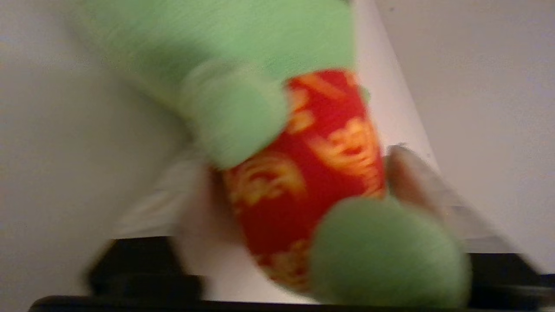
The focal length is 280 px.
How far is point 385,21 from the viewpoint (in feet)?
1.489

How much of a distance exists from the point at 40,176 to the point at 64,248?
27mm

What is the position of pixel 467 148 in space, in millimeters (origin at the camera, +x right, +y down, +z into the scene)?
(248, -14, 367)

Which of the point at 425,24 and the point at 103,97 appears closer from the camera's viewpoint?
the point at 103,97

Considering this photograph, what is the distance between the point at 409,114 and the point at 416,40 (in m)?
0.118

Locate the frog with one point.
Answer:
(277, 143)

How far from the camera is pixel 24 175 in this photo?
3.78 inches

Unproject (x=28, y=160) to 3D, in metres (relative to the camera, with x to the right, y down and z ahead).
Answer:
(-0.087, 0.000, 0.098)

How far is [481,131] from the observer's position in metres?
0.356

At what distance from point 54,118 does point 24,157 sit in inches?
0.74

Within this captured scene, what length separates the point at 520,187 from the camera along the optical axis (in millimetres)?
327

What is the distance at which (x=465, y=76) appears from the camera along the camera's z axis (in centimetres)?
37.1

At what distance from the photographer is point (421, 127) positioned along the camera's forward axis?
408mm

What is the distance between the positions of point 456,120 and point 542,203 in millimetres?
133

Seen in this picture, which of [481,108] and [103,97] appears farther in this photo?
[481,108]

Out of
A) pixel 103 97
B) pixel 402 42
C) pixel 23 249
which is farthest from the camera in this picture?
pixel 402 42

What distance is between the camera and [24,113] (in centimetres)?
10.3

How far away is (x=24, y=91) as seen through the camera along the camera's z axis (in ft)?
0.346
